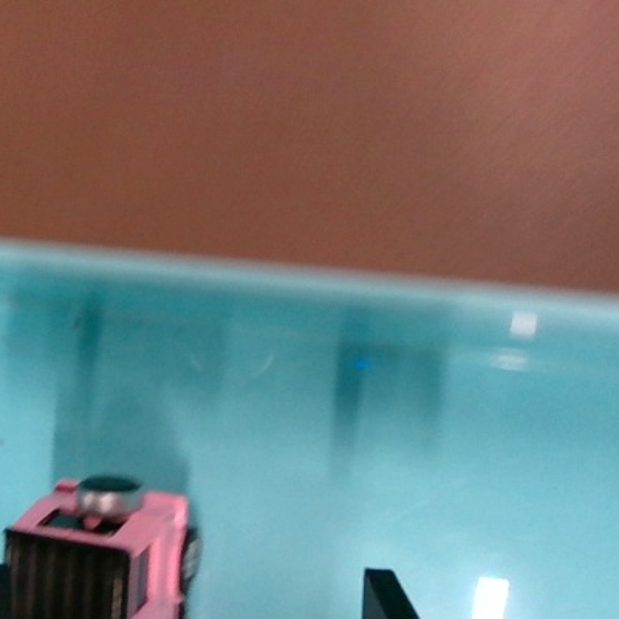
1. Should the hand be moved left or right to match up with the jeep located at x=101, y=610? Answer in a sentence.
Compared with the jaws, the jeep located at x=101, y=610 is off to the left.
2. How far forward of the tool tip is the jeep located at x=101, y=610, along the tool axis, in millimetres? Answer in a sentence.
The axial distance from the jaws to the jeep located at x=101, y=610 is 13 mm.
